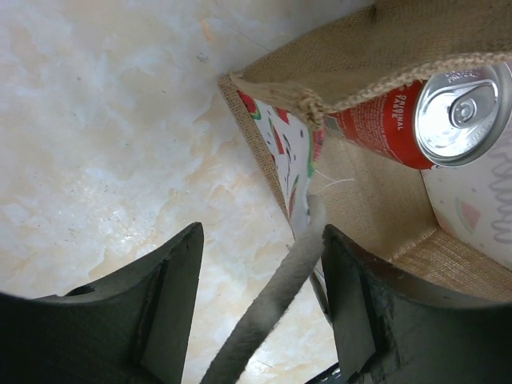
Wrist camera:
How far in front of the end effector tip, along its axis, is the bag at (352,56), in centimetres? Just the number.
9.6

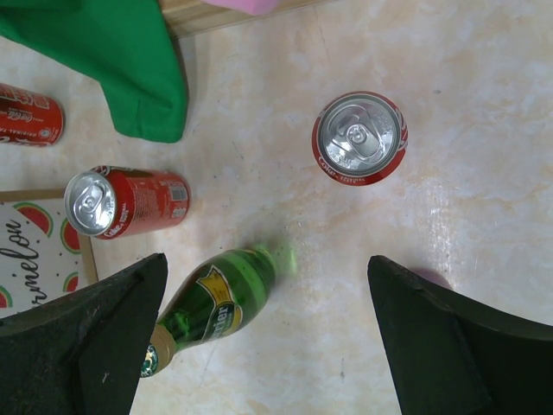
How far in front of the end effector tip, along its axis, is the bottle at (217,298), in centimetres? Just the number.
3.0

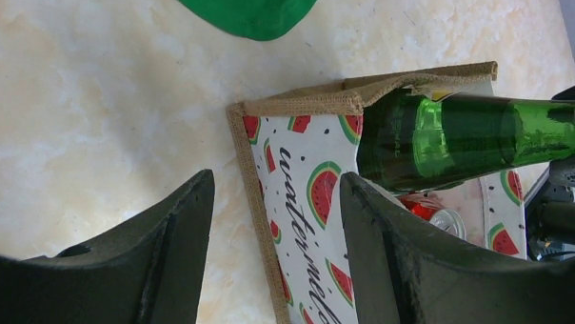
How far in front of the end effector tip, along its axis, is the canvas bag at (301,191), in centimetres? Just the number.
4.7

